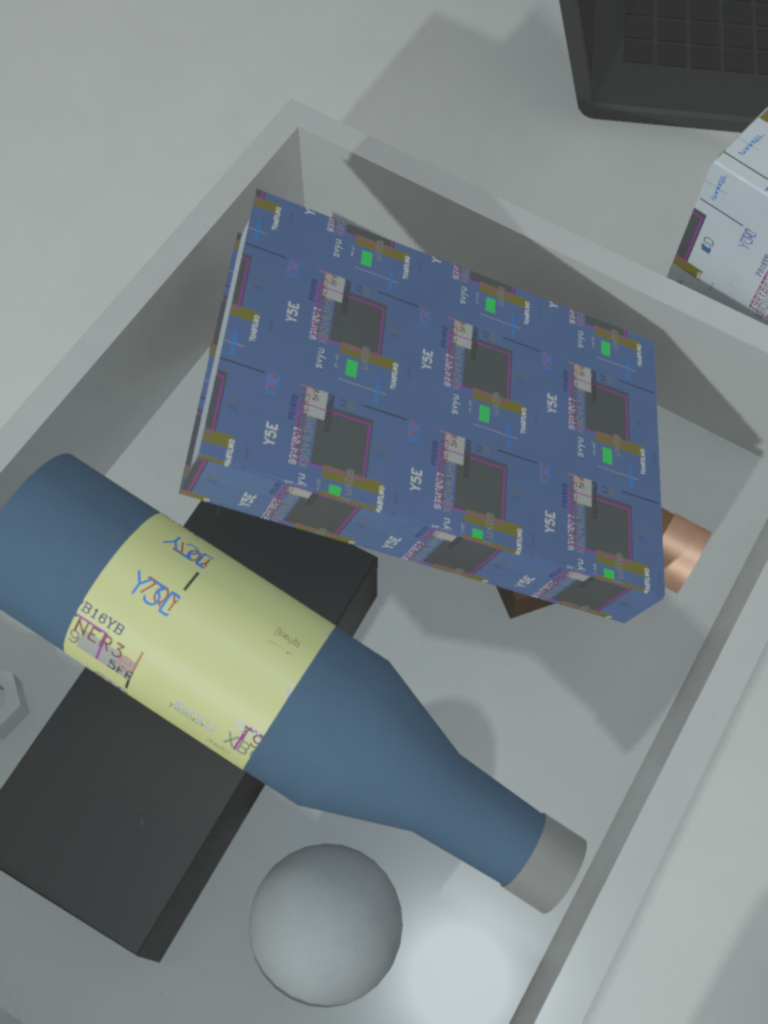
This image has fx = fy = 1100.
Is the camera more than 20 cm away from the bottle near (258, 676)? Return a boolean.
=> True
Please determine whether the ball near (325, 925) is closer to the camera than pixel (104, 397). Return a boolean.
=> True
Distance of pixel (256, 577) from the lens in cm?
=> 39.0
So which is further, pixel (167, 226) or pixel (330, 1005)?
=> pixel (167, 226)
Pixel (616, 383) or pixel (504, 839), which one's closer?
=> pixel (504, 839)
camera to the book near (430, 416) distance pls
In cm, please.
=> 40.7
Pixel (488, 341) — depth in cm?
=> 43.7
